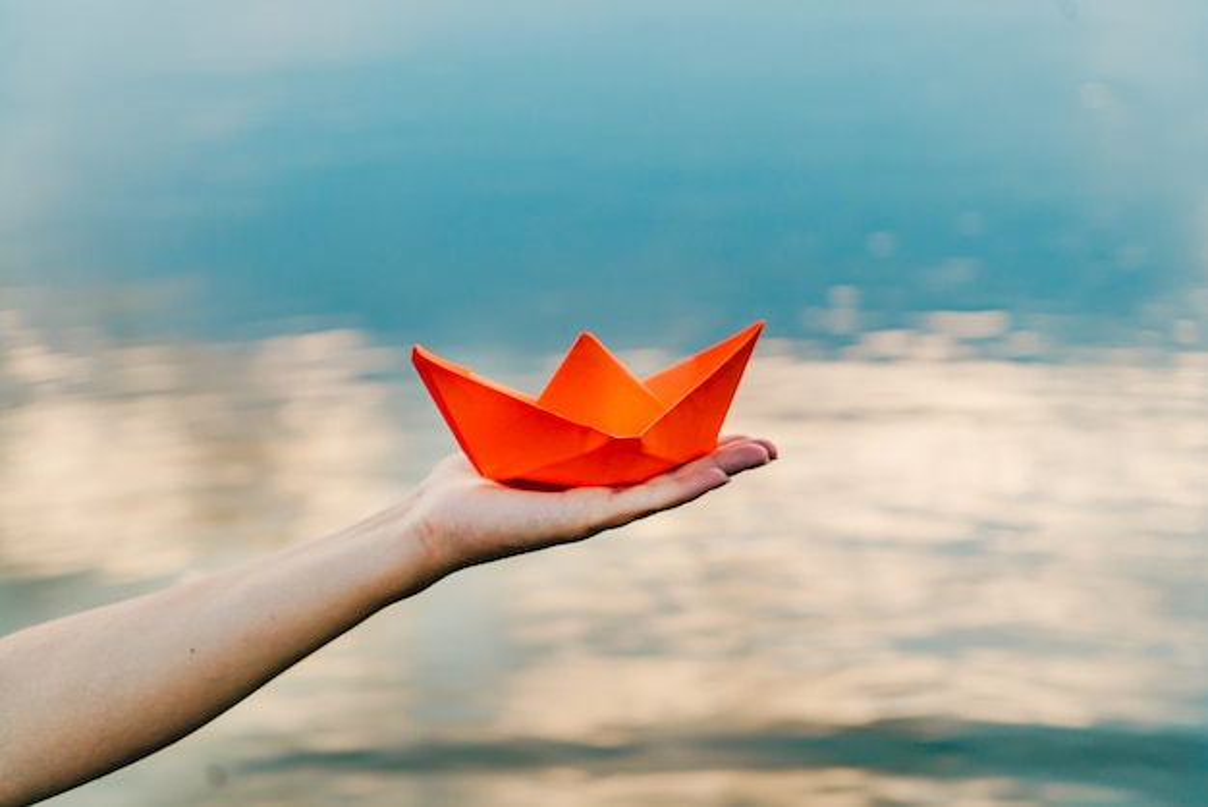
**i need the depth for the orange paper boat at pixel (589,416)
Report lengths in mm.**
1291 millimeters from the camera.

